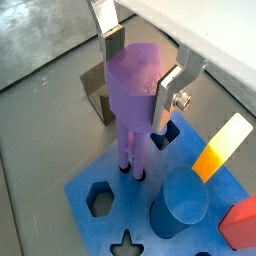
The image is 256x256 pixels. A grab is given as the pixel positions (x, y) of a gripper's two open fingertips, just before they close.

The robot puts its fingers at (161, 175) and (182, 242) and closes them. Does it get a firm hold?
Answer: Yes

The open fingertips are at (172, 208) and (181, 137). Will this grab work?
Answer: No

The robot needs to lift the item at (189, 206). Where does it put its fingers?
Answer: [[157, 174], [199, 237]]

